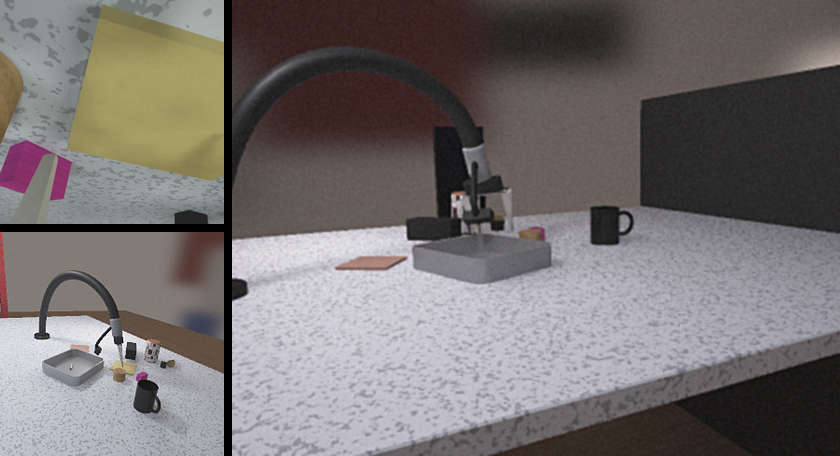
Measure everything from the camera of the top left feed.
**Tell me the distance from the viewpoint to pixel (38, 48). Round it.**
10 cm.

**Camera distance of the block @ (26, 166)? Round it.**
18 cm.

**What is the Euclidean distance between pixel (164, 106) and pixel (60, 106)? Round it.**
6 cm.

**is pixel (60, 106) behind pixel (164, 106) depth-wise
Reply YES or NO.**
YES.

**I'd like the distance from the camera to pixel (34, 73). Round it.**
12 cm.

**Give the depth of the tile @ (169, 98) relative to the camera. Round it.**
11 cm.

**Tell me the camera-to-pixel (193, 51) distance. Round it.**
9 cm.

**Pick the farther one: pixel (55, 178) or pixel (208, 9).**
Pixel (55, 178).

